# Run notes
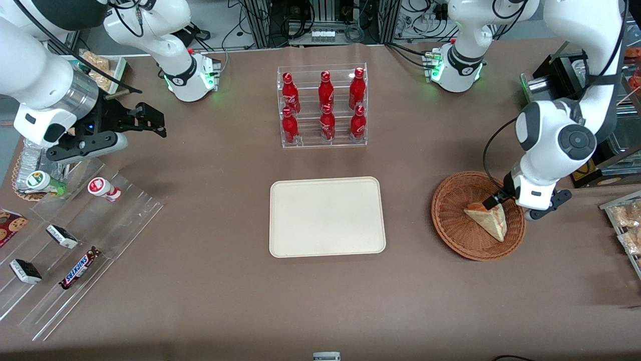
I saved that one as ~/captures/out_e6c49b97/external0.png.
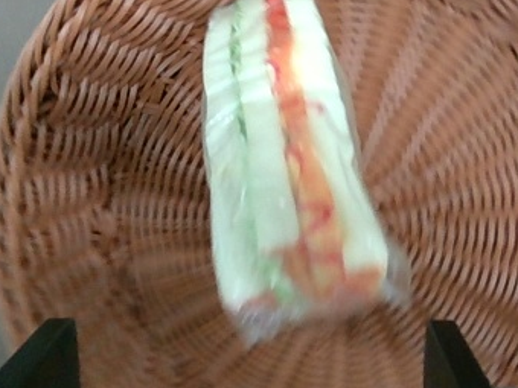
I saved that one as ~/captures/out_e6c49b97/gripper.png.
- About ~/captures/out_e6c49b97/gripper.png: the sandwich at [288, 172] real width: 0.048 m
